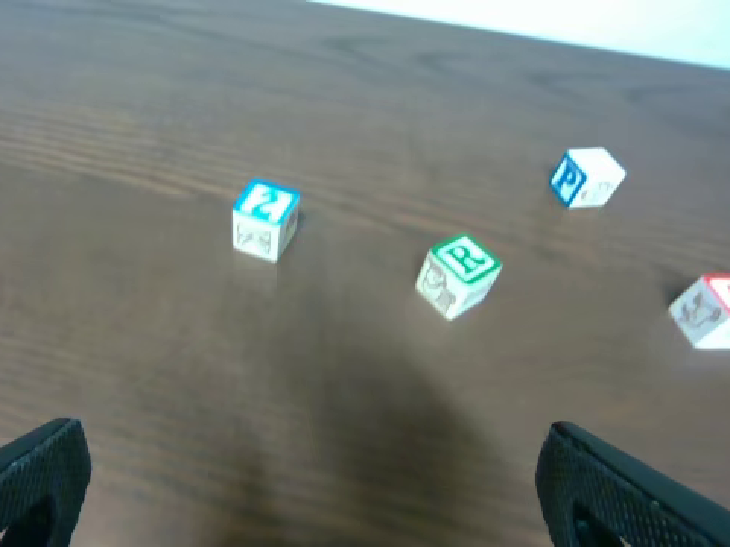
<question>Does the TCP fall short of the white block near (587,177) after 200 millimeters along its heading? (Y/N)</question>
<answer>Y</answer>
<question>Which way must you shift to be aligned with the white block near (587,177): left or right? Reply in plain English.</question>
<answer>To reach the white block near (587,177), the hand has to go right.</answer>
